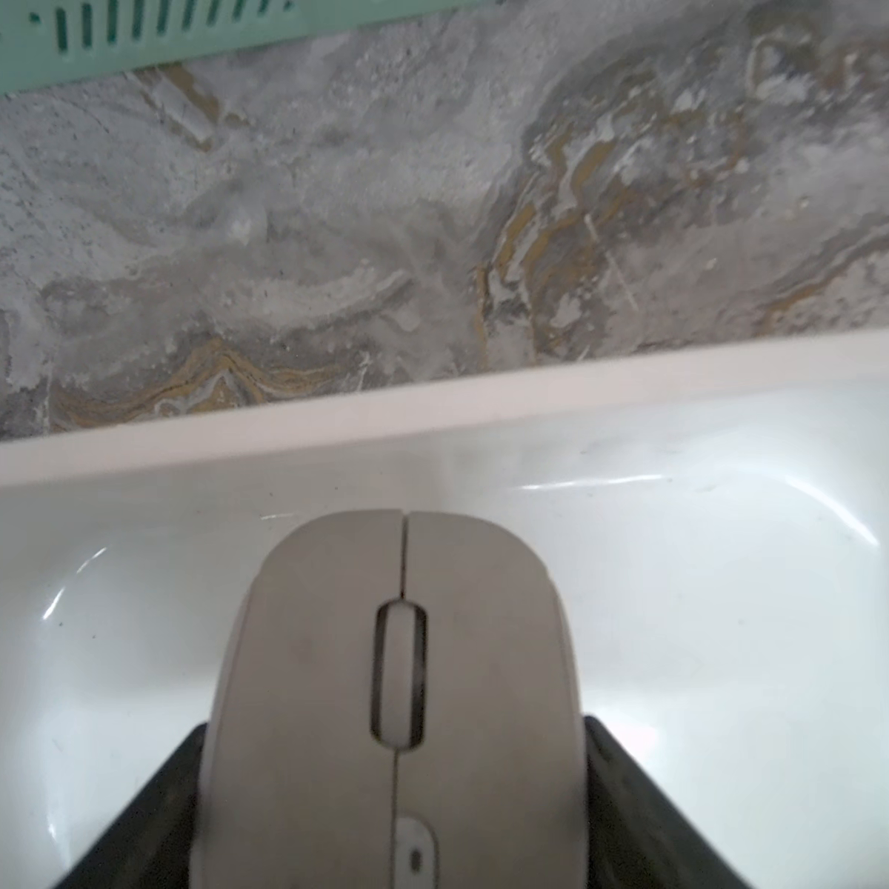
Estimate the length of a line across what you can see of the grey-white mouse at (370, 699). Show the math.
True size ≈ 5.6 cm
Opposite edges: (215, 699), (577, 699)
Size in the image = 577 - 215 = 362 px
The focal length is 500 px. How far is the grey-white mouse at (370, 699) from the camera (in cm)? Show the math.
Depth = focal length · true size / size in the image = 500 · 5.6 / 362 = 7.7 cm
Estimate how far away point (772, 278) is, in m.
0.12
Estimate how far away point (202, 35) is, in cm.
12.0
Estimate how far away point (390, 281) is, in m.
0.13
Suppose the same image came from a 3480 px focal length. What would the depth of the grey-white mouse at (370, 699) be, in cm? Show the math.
Depth = focal length · true size / size in the image = 3480 · 5.6 / 362 = 53.8 cm
